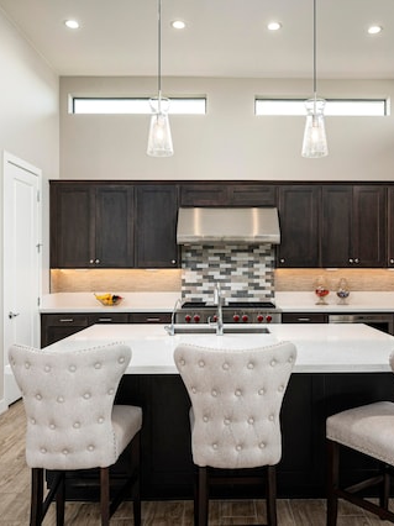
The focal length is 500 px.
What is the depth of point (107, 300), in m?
5.76
